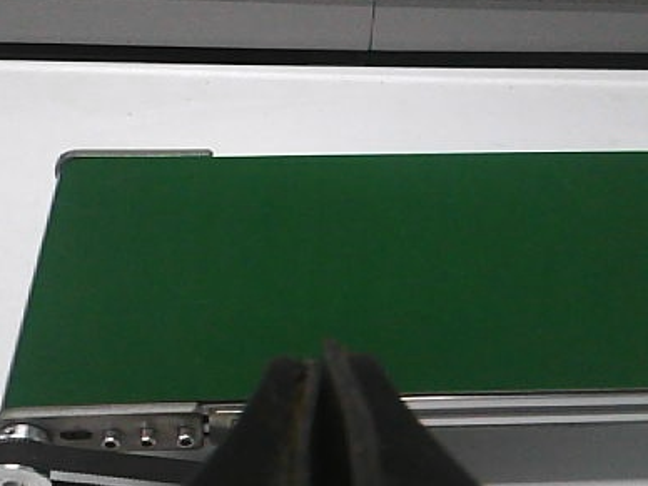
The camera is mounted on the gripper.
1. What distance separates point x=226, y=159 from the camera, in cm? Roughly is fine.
43 centimetres.
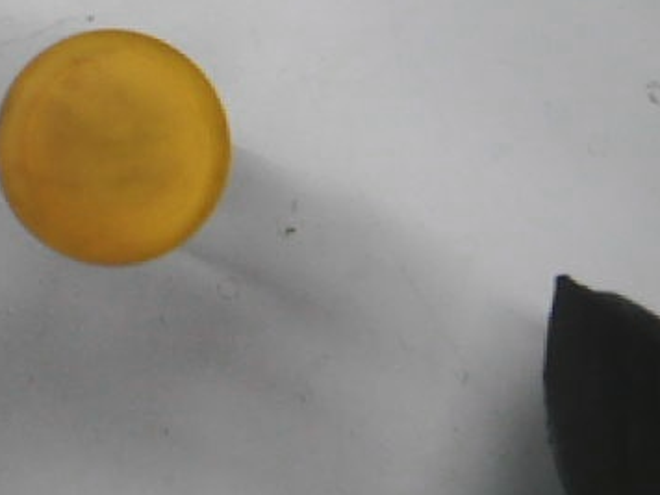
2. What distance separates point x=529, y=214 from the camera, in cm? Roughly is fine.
25 centimetres.
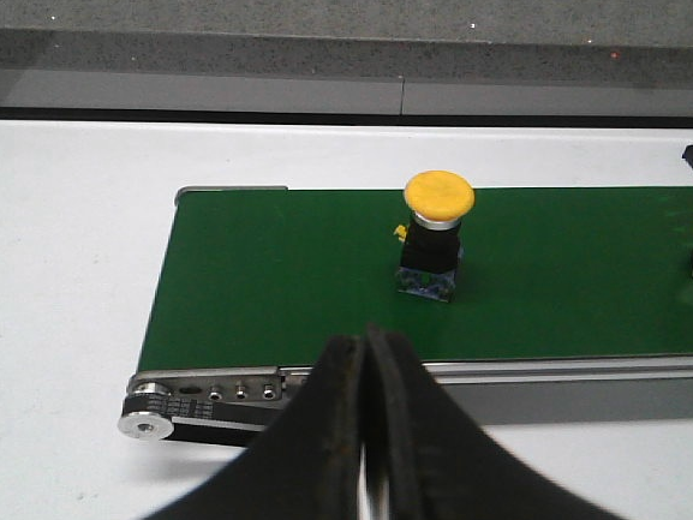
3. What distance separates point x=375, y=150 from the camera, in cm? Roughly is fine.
58 centimetres.
